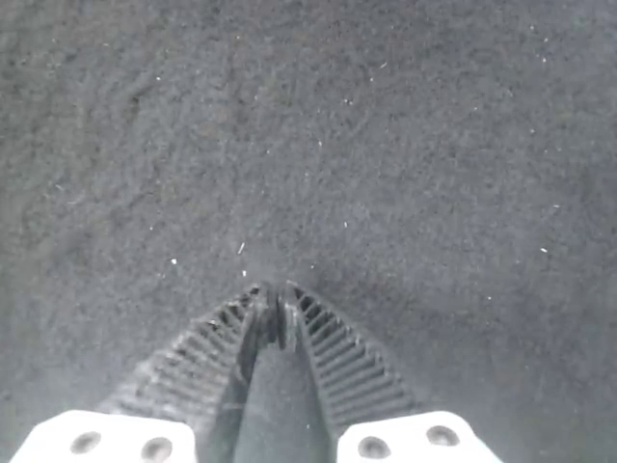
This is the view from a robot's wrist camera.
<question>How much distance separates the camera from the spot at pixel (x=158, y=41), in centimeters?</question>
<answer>15.0 centimetres</answer>
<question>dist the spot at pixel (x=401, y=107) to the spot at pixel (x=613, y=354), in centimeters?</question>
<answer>10.7 centimetres</answer>
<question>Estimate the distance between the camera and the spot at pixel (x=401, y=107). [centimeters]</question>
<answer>14.6 centimetres</answer>
